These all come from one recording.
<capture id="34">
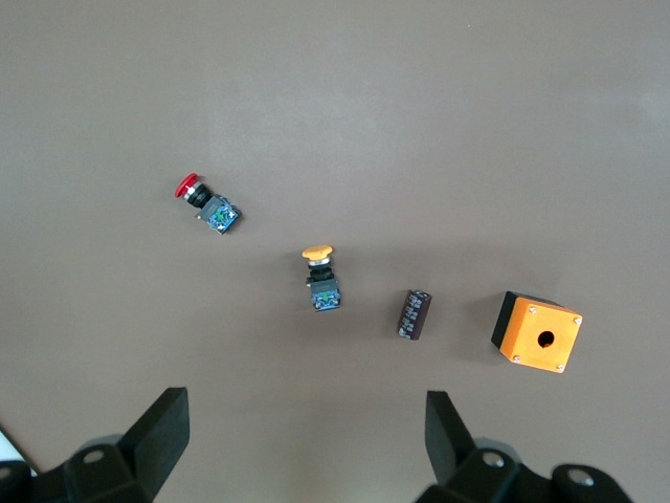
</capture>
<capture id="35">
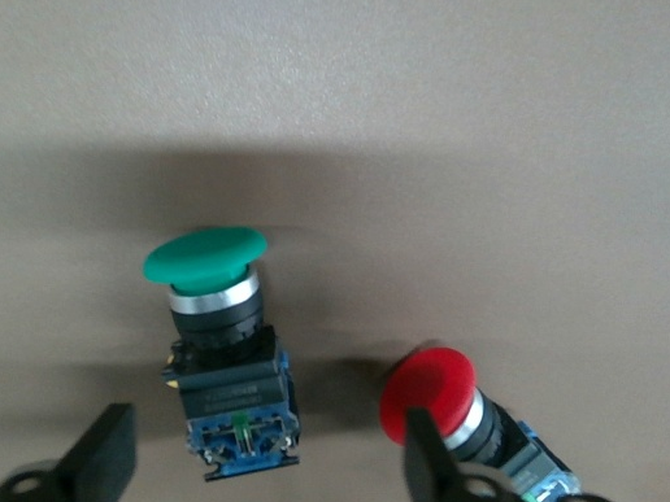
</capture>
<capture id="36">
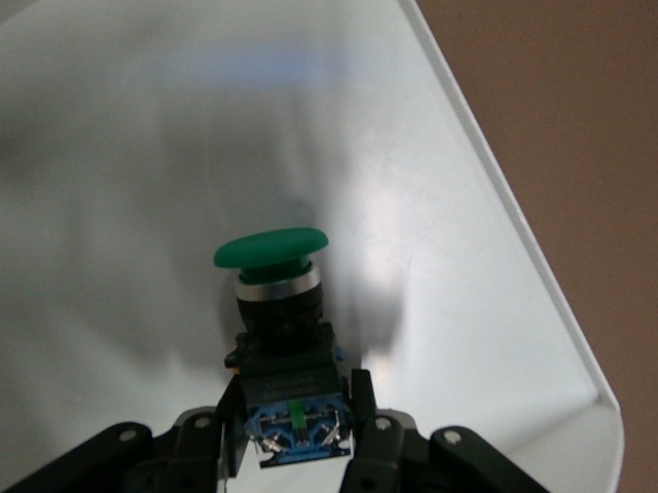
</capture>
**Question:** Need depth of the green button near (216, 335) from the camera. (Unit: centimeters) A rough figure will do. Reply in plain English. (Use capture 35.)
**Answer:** Somewhere near 16 centimetres.

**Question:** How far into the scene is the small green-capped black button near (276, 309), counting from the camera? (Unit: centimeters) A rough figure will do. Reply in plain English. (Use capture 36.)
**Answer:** That's 13 centimetres.

